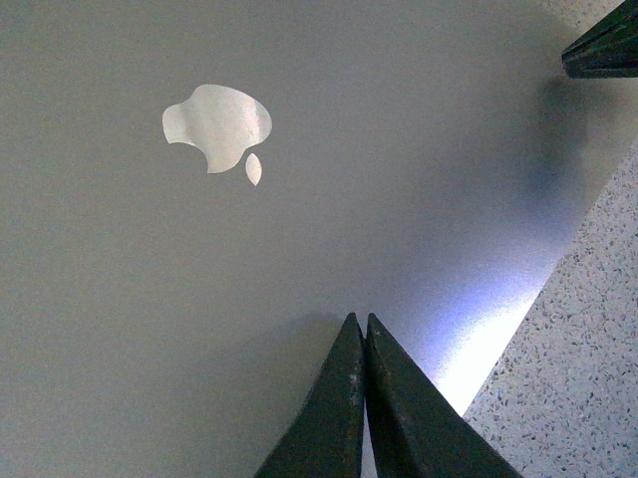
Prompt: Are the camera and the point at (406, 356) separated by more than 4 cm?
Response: Yes

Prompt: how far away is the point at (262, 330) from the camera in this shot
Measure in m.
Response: About 0.105 m

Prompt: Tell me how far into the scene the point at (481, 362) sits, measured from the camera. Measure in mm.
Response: About 117 mm

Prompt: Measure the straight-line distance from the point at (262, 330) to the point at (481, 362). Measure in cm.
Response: About 6.5 cm

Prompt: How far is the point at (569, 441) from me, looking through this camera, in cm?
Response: About 16.6 cm

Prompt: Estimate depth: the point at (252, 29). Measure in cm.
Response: About 13.8 cm

